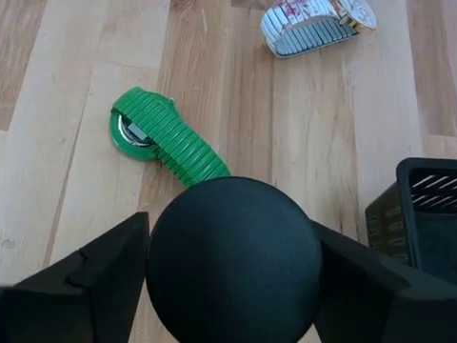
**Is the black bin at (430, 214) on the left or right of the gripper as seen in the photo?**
Pretty sure it's right.

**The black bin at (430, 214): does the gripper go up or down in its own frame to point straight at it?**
The gripper should go down.

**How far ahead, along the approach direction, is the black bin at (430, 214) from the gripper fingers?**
About 6.6 cm, forward only.

